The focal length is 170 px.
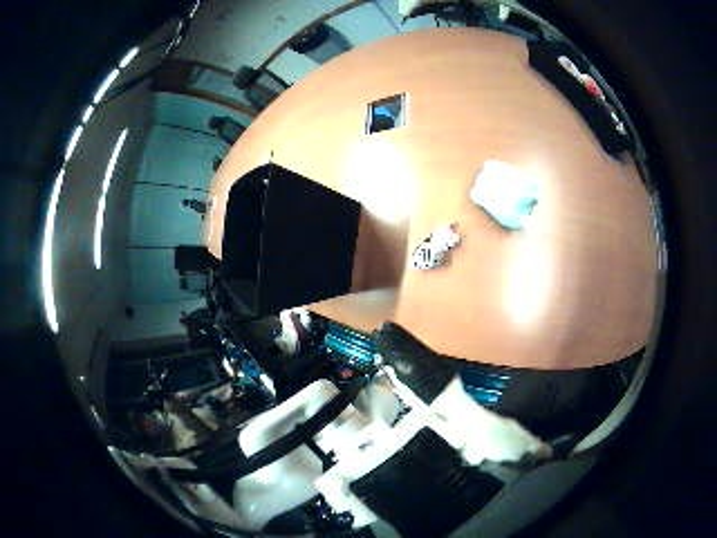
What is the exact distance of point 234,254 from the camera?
0.444 m

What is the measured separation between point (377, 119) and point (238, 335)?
1.405 m

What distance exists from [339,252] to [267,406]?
1.017 metres

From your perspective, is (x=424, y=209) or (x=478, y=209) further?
(x=424, y=209)

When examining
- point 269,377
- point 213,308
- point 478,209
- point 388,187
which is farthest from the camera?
point 213,308

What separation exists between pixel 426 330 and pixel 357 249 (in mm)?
287

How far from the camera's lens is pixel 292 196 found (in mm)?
291

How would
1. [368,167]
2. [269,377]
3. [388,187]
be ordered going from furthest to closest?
[269,377]
[368,167]
[388,187]

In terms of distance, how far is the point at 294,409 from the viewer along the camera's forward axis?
8.35 inches

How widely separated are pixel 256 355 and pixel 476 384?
1.022 m

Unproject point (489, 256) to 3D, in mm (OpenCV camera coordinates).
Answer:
(290, -17, 296)

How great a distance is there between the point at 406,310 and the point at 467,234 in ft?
0.756

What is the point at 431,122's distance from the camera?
0.347 m

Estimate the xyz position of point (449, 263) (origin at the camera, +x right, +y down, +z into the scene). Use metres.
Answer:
(0.216, -0.003, 0.348)

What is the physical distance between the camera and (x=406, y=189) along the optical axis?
0.403 meters

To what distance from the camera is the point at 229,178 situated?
1.386 m

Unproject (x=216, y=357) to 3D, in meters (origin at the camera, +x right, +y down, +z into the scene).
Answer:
(-2.122, 1.440, 1.929)

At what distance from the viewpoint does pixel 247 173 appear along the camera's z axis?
31.3 cm

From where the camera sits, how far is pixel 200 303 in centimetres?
286.6

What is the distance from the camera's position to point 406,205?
1.324ft

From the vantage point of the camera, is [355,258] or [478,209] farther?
[355,258]

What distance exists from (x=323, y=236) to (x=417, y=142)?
362 mm

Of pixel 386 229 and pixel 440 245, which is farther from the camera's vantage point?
pixel 386 229
